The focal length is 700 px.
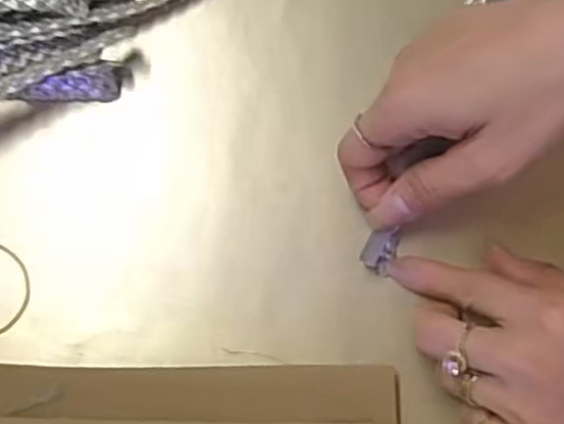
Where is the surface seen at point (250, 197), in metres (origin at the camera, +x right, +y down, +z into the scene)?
(-0.015, -0.006, 0.336)

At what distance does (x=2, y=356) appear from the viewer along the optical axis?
313 mm

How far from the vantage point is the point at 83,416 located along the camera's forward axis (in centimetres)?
29.4

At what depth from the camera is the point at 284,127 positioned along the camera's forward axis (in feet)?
1.139

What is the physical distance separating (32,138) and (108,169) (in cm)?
4.1

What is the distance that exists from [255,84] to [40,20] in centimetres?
10.7

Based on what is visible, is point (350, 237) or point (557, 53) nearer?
point (557, 53)

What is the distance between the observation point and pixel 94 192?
1.101ft

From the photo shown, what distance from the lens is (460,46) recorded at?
0.281 metres

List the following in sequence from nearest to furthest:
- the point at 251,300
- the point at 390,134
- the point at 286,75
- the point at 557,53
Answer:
the point at 557,53 < the point at 390,134 < the point at 251,300 < the point at 286,75

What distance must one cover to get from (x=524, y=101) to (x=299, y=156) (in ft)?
0.371

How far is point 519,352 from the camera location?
10.57 inches

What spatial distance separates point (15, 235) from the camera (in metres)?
0.327

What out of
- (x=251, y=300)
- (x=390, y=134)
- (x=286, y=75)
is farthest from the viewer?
(x=286, y=75)

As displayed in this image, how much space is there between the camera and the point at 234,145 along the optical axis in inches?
13.54

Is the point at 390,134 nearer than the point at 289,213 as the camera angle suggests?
Yes

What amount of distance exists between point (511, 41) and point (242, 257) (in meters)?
0.147

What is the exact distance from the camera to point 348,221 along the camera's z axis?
1.096 feet

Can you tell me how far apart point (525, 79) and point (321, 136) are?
0.108 meters

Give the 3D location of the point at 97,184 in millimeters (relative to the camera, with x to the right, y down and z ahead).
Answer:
(-90, -13, 337)

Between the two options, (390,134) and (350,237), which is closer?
(390,134)

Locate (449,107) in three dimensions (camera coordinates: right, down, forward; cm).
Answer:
(6.4, -3.9, 27.5)

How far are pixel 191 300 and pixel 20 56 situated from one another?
144 mm
